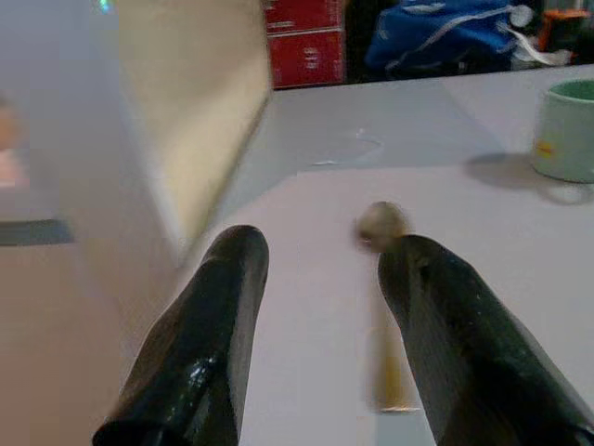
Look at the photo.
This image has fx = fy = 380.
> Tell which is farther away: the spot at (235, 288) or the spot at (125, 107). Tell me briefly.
The spot at (125, 107) lies farther out.
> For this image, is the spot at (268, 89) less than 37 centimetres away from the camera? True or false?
False.
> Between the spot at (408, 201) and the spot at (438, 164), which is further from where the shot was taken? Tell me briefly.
The spot at (438, 164), I'd say.
